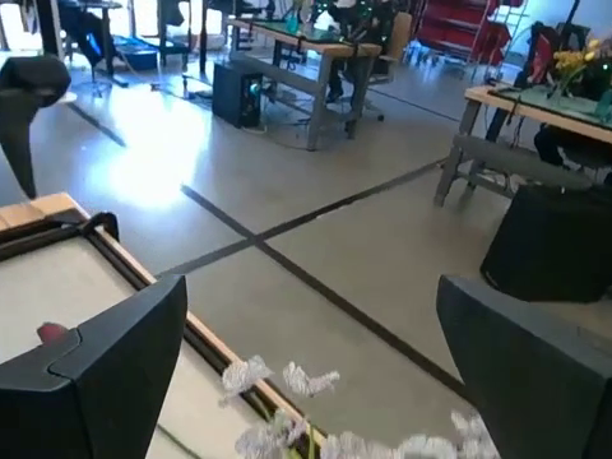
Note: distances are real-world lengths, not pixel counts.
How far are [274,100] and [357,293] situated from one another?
7.131 feet

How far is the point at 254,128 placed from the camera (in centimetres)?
318.1

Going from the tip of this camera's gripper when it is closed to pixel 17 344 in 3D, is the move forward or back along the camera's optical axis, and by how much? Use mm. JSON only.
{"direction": "forward", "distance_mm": 412}

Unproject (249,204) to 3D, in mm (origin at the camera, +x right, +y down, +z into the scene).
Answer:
(-322, -141, 2318)

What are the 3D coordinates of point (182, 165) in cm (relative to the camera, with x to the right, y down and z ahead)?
(-76.4, -40.0, 252.4)

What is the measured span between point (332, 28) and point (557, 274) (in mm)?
2024

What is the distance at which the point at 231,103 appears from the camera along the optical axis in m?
3.197

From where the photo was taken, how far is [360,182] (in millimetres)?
2743

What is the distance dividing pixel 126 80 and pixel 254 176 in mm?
1825

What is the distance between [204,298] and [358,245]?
0.882m

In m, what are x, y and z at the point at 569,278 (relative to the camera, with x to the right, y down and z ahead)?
(1.283, 0.239, 2.081)

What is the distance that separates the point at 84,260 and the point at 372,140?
2.930 meters

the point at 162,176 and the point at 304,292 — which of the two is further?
the point at 162,176

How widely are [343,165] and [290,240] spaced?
99.0 centimetres

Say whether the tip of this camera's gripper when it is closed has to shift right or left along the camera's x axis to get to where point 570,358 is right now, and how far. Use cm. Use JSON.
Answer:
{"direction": "right", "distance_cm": 3.8}

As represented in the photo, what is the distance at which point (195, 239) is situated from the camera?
1.985m

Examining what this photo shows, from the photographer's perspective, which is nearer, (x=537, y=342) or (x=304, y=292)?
(x=537, y=342)

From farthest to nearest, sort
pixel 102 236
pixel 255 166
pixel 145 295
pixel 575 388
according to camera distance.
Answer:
pixel 255 166
pixel 102 236
pixel 145 295
pixel 575 388

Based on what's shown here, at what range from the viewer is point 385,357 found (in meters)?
1.654

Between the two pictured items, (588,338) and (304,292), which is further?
(304,292)

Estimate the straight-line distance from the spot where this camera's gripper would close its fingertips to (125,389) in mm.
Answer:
55

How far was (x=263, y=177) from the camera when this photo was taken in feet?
8.491

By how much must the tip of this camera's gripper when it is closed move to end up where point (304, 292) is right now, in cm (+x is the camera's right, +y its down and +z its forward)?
(-1.6, 26.1, 173.4)

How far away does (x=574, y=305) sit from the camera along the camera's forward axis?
2.152 meters

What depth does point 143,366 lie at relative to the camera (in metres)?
0.076

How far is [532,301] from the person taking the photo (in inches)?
83.17

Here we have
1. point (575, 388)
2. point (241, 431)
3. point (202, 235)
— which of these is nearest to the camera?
point (575, 388)
